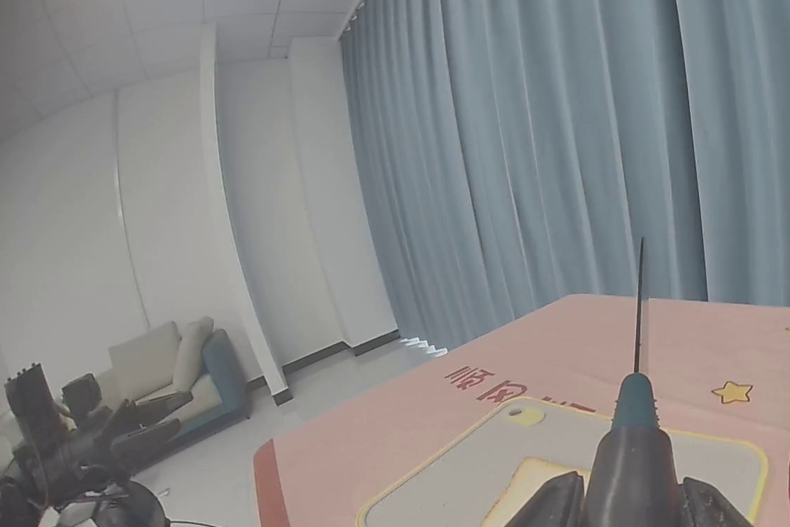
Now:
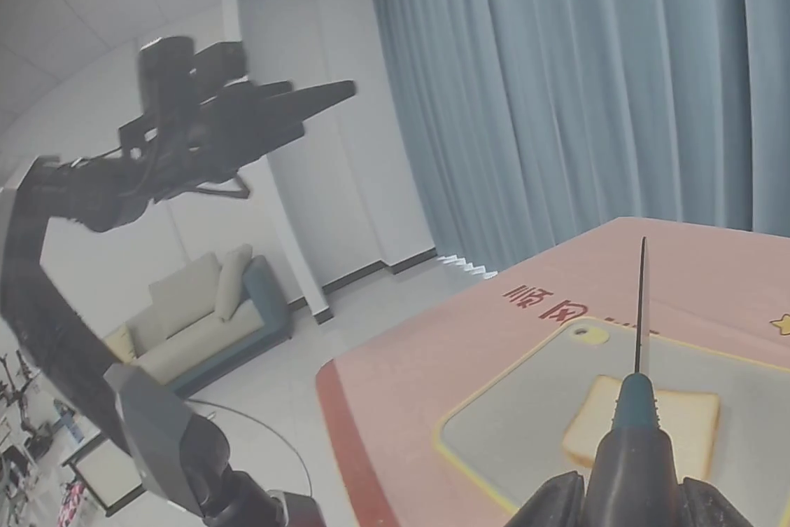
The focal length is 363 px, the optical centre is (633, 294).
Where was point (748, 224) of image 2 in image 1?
[703, 296]
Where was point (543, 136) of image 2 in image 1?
[502, 217]
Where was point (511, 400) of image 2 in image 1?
[438, 485]
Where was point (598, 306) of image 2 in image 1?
[537, 386]
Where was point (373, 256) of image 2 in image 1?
[335, 337]
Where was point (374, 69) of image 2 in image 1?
[342, 147]
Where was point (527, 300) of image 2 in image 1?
[468, 381]
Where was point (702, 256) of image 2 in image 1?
[647, 329]
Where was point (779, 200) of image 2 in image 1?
[731, 269]
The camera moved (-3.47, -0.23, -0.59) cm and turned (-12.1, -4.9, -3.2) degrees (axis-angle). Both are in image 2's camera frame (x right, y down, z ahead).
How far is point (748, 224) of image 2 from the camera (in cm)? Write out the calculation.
Match in image 1: (703, 296)
Lens distortion: small
Without the rotation = (703, 296) rotated by (12.1, 4.9, 3.2) degrees = (740, 223)
Parallax in x = 740 − 748 = -8 px, too small to triangulate
Depth by eye ≈ 106.7 cm
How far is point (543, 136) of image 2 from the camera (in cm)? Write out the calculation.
Match in image 1: (502, 217)
Lens distortion: too large to triangulate
Depth by eye ≈ 151.1 cm
